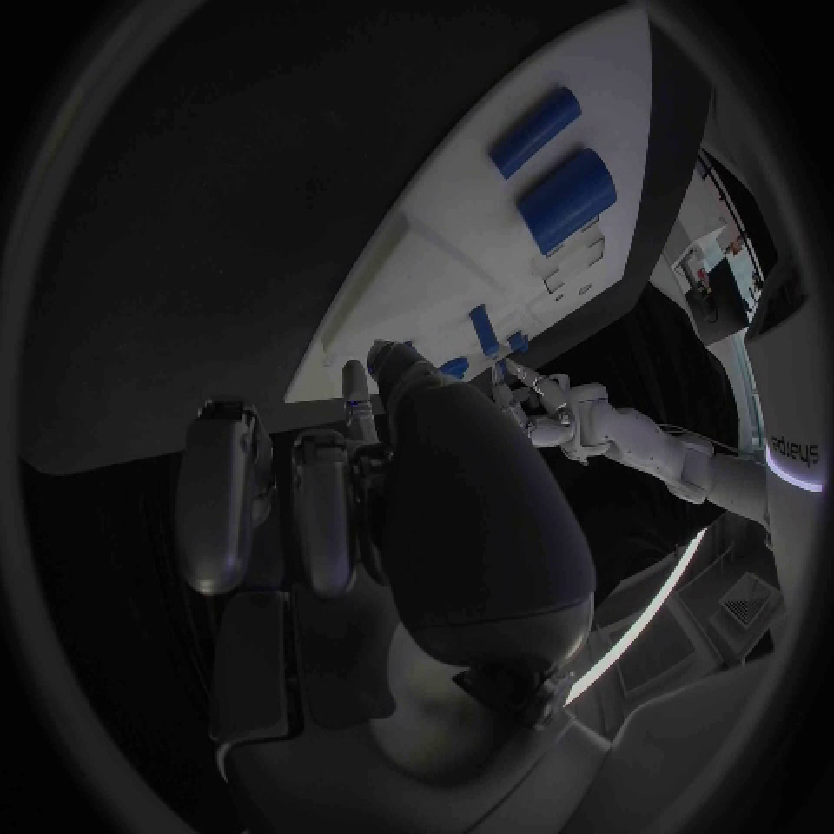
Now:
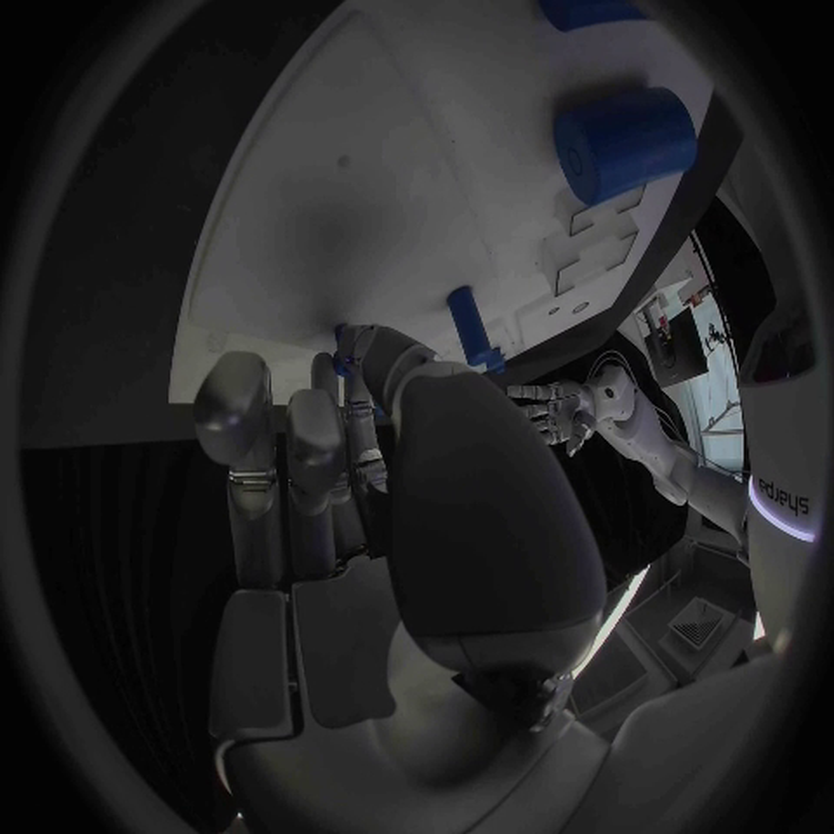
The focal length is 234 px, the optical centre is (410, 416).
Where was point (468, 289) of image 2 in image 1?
[482, 306]
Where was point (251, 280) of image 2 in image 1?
[360, 328]
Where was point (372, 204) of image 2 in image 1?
[421, 285]
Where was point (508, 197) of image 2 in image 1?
[498, 249]
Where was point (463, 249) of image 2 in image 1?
[473, 288]
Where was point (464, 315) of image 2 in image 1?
[480, 323]
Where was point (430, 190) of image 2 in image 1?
[449, 271]
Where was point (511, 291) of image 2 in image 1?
[518, 293]
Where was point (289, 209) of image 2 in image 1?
[383, 297]
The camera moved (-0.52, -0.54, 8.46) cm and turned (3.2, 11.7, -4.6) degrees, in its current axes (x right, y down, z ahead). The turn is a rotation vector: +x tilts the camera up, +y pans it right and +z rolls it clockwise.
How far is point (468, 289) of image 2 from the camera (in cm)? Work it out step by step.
Same point in image 1: (482, 306)
Lens distortion: too large to triangulate
Estimated depth ≈ 12.7 cm
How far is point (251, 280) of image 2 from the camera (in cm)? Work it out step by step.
Same point in image 1: (360, 328)
Lens distortion: too large to triangulate
Estimated depth ≈ 6.9 cm
